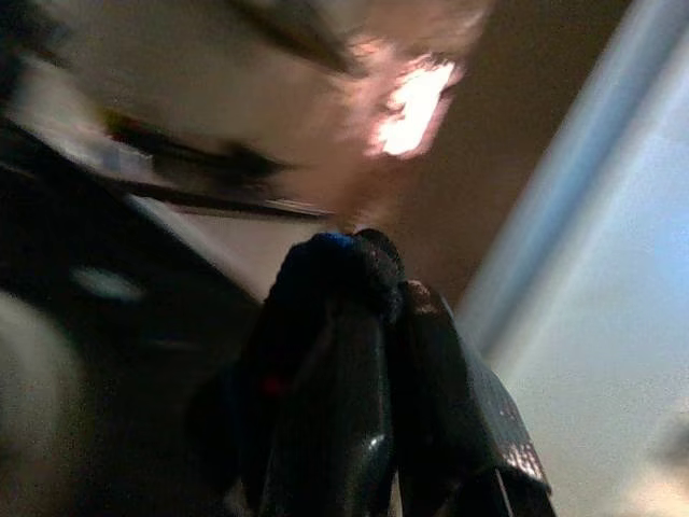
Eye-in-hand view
How far away does pixel 387,480 sit from the point where this was shot?
A) 158 millimetres
B) 96 millimetres
C) 59 millimetres
D) 36 millimetres
C)
How far away does pixel 376,381 sit from the point where this was shot?
A) 62 millimetres
B) 32 millimetres
C) 120 millimetres
A)
How far away does pixel 333,308 sit from the point where this was shot?
A) 18 millimetres
B) 75 millimetres
C) 9 millimetres
D) 37 millimetres
B)
How far away does pixel 108,141 sit from the point where this was shot?
A) 1523 millimetres
B) 818 millimetres
B)
